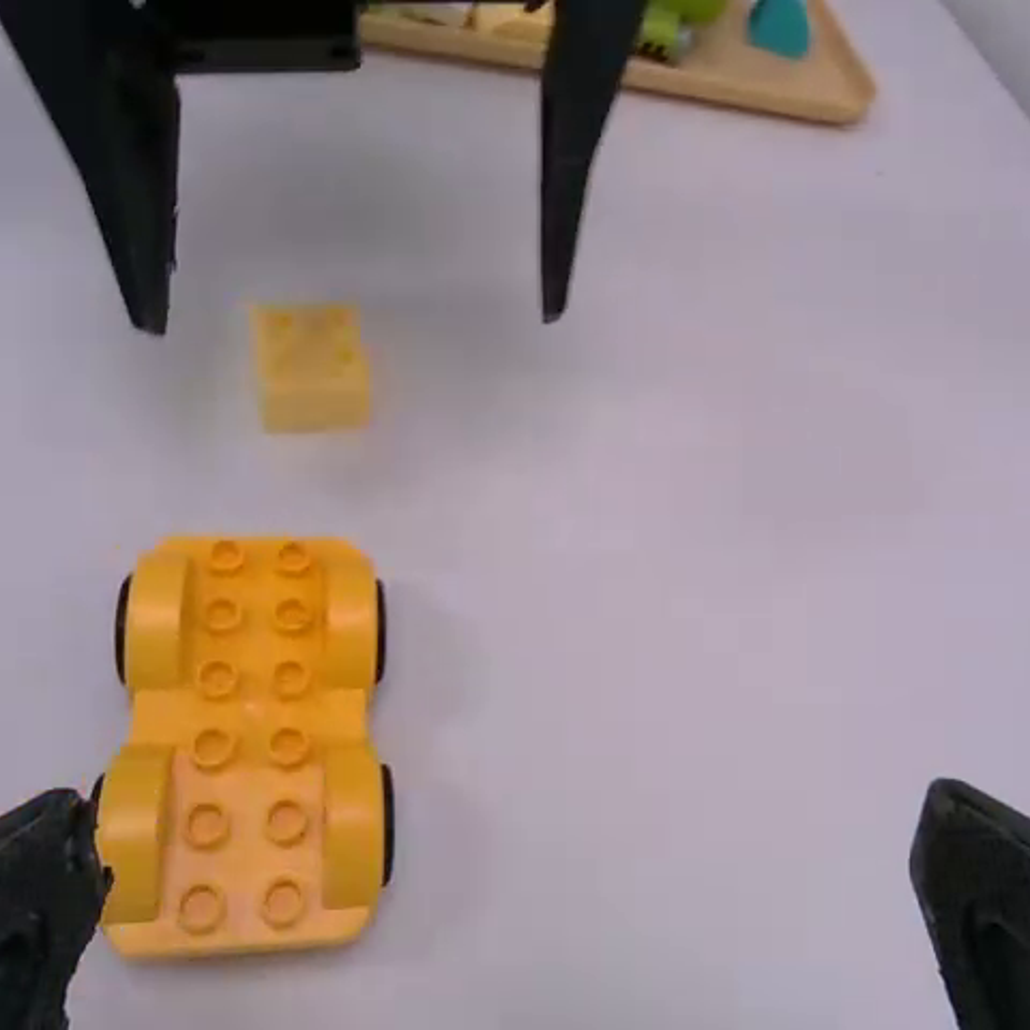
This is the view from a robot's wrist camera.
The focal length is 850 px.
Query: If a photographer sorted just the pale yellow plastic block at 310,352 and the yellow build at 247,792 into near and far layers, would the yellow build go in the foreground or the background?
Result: the foreground
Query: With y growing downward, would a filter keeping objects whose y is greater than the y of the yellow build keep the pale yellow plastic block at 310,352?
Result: no
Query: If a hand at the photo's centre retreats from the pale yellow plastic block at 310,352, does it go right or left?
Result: right
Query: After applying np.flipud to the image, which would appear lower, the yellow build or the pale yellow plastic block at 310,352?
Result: the pale yellow plastic block
